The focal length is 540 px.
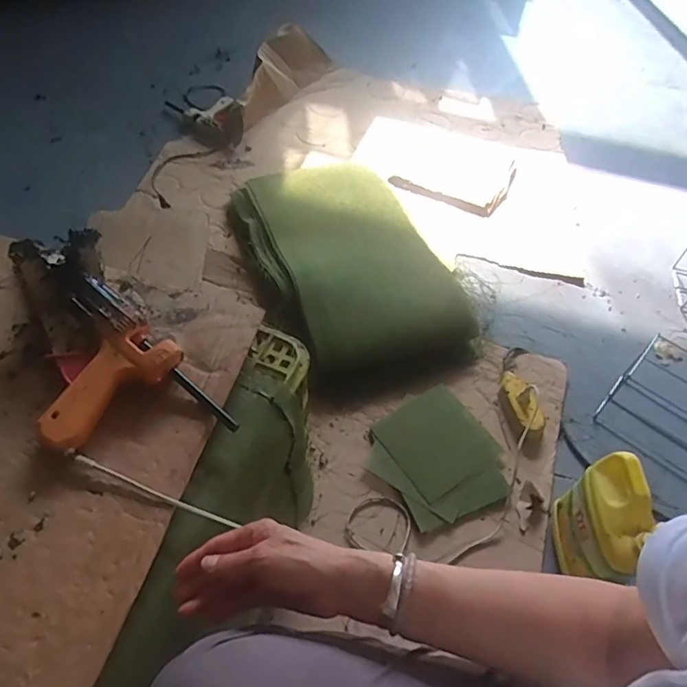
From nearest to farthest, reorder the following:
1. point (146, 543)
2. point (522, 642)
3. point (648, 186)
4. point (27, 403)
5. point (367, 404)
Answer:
point (522, 642), point (146, 543), point (27, 403), point (367, 404), point (648, 186)

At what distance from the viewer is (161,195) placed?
1.300 meters

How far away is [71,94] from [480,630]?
180.2 centimetres

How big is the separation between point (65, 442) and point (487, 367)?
2.562 ft

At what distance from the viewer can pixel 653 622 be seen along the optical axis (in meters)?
0.314

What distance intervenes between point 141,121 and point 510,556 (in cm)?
142.1

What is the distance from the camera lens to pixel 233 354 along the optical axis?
63.7cm

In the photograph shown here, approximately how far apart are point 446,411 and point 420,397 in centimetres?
5.4

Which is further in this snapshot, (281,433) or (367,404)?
(367,404)

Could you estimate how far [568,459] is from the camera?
97.4cm

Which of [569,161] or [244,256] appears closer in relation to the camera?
[244,256]

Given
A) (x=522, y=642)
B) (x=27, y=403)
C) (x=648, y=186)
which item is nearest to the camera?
(x=522, y=642)

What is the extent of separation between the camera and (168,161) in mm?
1400

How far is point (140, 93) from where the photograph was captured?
5.189ft

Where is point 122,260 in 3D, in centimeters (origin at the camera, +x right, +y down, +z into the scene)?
(-46.8, -17.6, 115.2)

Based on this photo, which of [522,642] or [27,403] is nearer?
[522,642]

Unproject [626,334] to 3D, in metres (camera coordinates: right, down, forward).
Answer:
(0.601, -0.018, 1.154)

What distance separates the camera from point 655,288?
4.058 ft

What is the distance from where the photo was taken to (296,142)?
1490mm

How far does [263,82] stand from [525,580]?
57.19 inches

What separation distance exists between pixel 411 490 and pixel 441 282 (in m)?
0.421

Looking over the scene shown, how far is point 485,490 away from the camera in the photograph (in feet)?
2.974

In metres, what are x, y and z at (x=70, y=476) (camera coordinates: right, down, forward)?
(-0.271, 0.132, 0.539)
